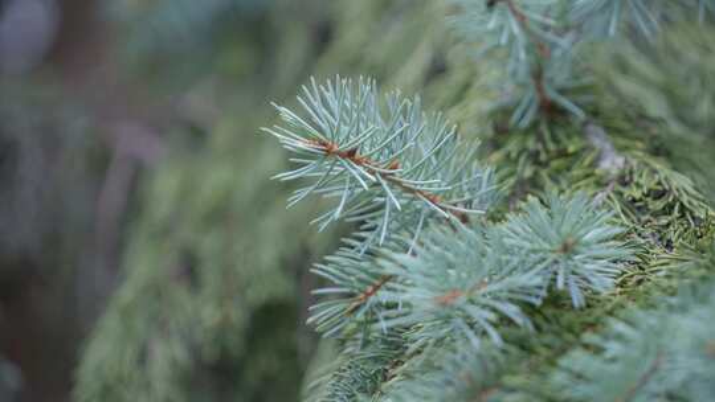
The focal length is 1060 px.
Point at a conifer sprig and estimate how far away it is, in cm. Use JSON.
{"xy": [379, 159], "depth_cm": 38.8}
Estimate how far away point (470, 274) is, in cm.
34.6
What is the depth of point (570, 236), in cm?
35.0
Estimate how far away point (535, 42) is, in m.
0.490
